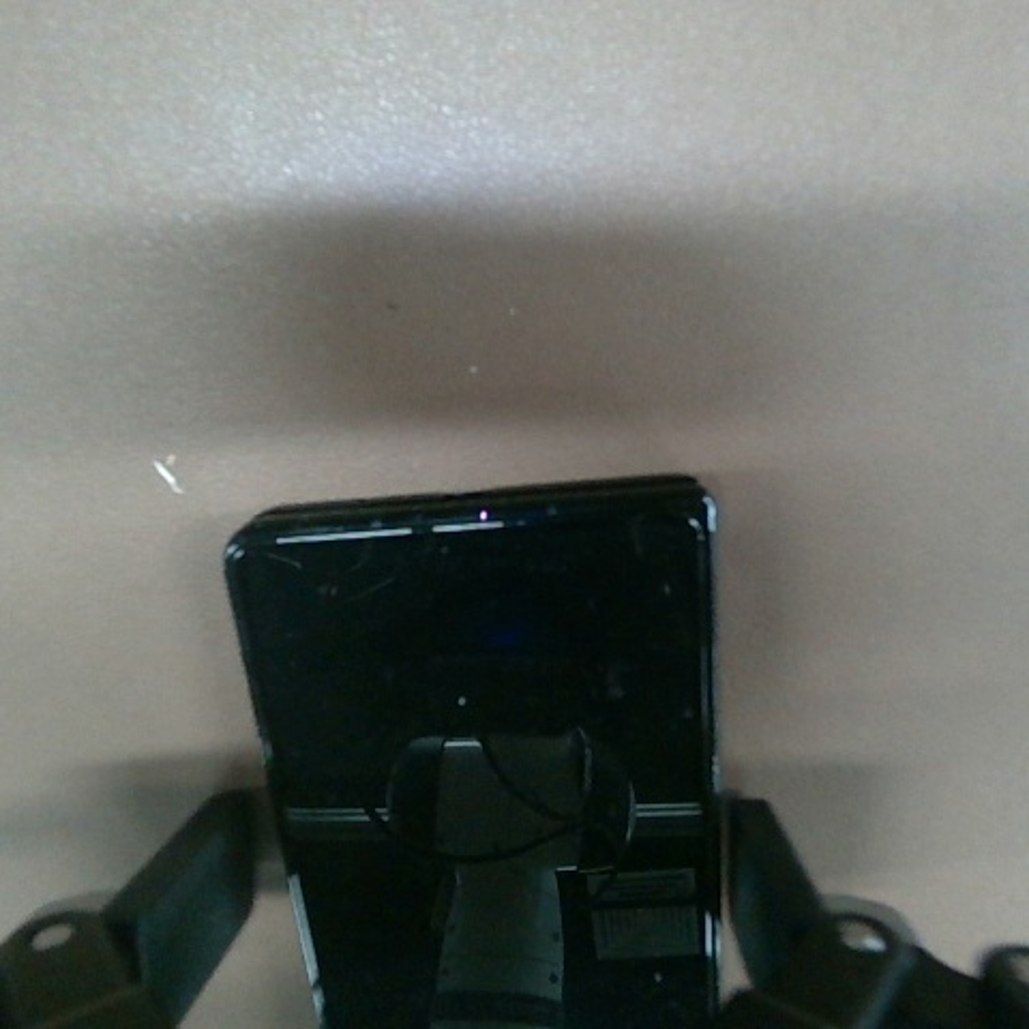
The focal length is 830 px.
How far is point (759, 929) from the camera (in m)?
0.123
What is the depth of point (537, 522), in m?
0.119
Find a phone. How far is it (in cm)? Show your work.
Position in the image: (466, 659)
Edges: (265, 757), (715, 751)
Span in pixels = sqrt((715 - 265)^2 + (757 - 751)^2) = 450 px
Actual span: about 7.0 cm
Depth = focal length * actual span / span in pixels = 830 * 7.0 / 450 = 12.9 cm
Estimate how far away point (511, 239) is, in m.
0.115
